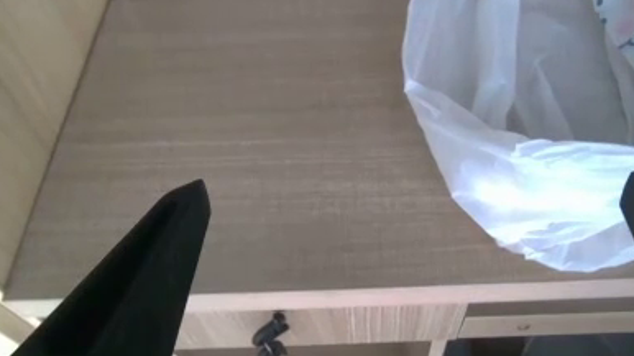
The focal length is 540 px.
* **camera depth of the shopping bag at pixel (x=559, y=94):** 0.42 m.
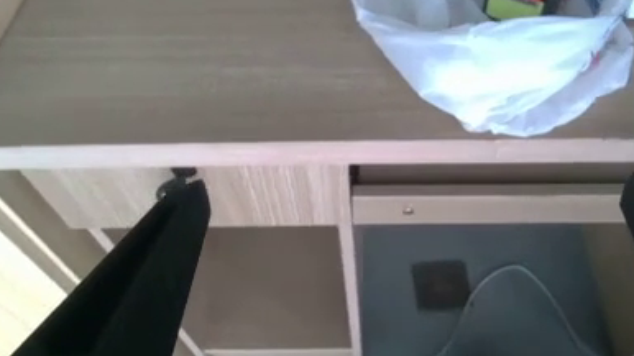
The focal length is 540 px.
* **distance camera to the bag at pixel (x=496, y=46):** 0.36 m.
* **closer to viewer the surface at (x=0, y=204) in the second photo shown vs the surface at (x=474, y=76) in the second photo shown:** The surface at (x=474, y=76) in the second photo shown.
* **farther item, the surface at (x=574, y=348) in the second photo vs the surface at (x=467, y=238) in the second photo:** The surface at (x=467, y=238) in the second photo.
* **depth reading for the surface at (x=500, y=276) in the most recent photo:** 1.08 m.
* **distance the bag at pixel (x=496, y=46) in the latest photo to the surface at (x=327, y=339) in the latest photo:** 0.69 m.
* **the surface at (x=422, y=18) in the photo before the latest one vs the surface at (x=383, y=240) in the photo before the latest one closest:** The surface at (x=383, y=240) in the photo before the latest one.
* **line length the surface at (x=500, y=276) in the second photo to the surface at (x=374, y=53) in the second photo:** 0.75 m.
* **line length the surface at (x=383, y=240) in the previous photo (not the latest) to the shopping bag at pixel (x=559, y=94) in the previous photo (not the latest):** 0.19 m.
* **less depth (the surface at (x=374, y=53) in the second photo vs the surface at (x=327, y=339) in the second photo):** The surface at (x=374, y=53) in the second photo.
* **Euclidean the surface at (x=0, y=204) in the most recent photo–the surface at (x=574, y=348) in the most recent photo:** 0.95 m.
